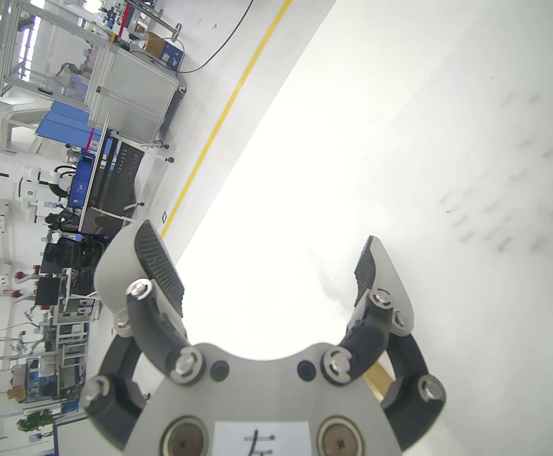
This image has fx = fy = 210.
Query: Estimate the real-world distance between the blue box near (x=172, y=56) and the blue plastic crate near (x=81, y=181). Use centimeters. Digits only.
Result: 217.5
